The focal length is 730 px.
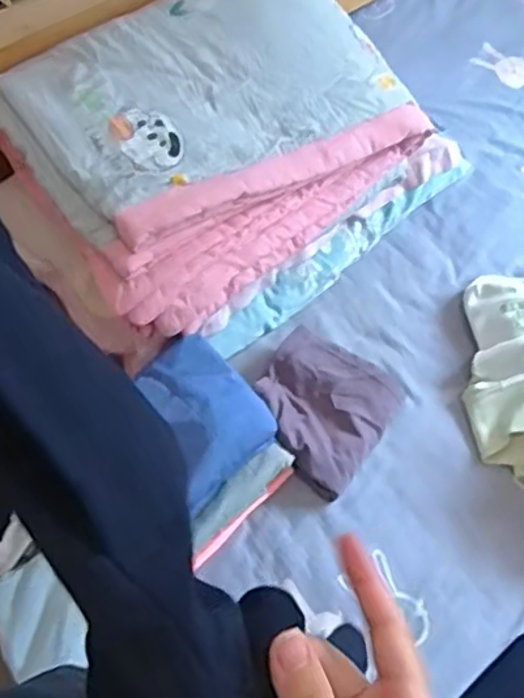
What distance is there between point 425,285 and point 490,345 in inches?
7.35

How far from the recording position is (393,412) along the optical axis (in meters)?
1.05

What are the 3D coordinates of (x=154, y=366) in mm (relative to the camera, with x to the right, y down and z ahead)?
(-142, 23, 974)

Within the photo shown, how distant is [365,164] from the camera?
104.5 centimetres

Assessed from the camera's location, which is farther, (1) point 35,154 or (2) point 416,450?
(2) point 416,450

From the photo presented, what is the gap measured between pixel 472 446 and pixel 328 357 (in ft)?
0.80

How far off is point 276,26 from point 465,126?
487mm

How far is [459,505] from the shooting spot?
1027 mm

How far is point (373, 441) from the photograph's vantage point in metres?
1.03

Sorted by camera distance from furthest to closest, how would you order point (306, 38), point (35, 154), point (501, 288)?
1. point (501, 288)
2. point (306, 38)
3. point (35, 154)

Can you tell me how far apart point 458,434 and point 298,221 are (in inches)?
15.20

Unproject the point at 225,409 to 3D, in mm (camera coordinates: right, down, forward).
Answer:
(-46, 77, 936)

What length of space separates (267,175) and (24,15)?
0.41 metres

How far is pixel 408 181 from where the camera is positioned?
120.8 centimetres

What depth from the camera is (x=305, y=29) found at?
1018 mm

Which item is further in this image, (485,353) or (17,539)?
(485,353)

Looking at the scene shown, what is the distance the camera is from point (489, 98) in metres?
1.37

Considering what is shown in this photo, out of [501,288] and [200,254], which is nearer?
[200,254]

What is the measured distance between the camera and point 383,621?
0.31 m

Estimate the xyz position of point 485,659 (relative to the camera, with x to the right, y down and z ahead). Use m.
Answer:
(0.279, 0.386, 0.918)

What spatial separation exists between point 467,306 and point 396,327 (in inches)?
4.68

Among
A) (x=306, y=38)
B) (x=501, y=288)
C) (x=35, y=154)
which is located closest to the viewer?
(x=35, y=154)

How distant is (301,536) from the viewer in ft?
3.29
